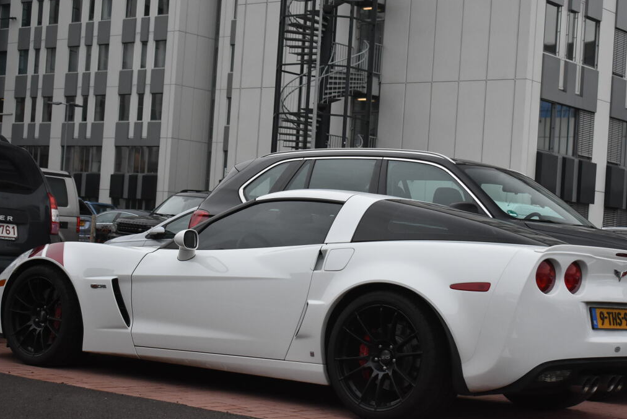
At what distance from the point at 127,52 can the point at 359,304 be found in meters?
50.4

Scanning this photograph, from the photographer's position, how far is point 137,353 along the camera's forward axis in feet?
22.8

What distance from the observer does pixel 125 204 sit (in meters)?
54.6

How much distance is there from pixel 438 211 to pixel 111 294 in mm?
2420

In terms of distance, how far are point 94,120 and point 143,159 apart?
4460mm

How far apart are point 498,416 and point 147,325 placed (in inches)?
92.9

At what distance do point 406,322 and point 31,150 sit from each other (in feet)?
189

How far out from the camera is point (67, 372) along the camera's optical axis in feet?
23.6

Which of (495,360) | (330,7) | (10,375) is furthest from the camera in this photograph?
(330,7)

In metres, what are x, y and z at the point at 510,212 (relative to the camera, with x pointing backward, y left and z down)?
(-7.49, -1.43, 0.02)

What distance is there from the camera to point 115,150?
54691mm

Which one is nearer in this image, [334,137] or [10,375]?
[10,375]

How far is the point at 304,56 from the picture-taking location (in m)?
34.7

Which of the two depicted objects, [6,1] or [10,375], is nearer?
[10,375]

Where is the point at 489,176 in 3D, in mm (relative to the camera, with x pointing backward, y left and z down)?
(-7904, -1341, -255)

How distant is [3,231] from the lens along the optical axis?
932 centimetres

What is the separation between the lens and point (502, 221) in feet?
20.7

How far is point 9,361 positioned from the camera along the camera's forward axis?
25.1 ft

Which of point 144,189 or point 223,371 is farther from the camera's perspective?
point 144,189

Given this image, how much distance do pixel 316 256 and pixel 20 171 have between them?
442 centimetres

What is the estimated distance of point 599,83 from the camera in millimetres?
34542

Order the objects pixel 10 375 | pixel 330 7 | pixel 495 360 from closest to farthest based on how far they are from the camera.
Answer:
1. pixel 495 360
2. pixel 10 375
3. pixel 330 7

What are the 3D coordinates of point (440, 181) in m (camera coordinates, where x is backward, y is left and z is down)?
(-7.82, -0.96, -0.21)
